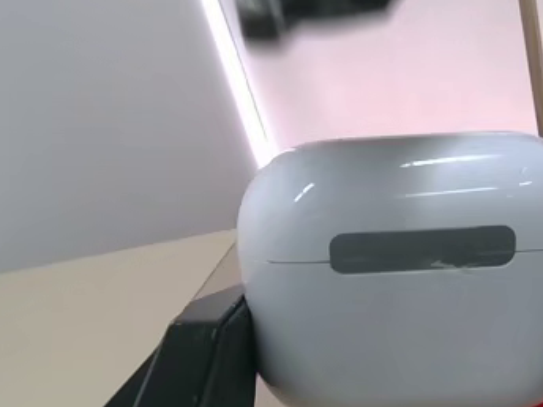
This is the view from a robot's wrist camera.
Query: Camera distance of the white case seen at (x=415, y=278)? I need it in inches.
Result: 3.3 in
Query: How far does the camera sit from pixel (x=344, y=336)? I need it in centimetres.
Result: 8.6 cm
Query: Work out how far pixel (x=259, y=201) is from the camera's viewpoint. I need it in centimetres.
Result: 8.7 cm
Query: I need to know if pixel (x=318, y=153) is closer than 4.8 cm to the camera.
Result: no
